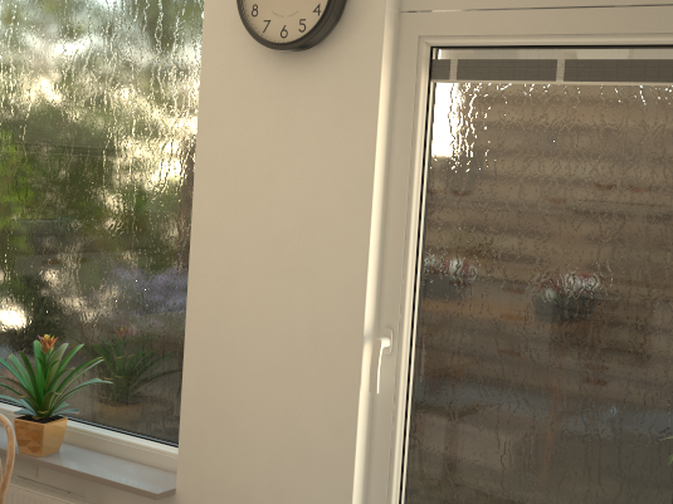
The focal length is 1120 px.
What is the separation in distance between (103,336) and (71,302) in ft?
0.67

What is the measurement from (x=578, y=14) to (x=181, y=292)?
166 centimetres

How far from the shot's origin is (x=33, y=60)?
4214 millimetres

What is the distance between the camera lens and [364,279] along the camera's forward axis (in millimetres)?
3236

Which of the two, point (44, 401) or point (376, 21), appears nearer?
point (376, 21)

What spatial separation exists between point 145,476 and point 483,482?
1.21m

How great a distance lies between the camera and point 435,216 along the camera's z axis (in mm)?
3236

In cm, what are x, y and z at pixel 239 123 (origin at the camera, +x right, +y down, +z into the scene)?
(-30, -40, 347)

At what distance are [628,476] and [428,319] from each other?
2.31ft

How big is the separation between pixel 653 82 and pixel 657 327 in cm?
63

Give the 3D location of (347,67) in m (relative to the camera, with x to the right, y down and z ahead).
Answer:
(0.03, -0.54, 3.24)

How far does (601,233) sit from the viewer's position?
2.97 meters

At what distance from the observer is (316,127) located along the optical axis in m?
3.31

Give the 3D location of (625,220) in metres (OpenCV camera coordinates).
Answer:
(0.76, -0.08, 2.93)

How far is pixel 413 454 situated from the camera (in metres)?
3.30

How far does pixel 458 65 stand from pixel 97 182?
152 centimetres

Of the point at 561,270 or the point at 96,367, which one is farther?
the point at 96,367

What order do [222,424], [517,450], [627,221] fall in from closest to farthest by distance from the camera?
[627,221] < [517,450] < [222,424]

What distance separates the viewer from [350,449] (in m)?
3.28

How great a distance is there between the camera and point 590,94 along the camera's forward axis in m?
2.97

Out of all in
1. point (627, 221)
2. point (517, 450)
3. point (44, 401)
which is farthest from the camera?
point (44, 401)

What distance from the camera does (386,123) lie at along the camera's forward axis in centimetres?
324
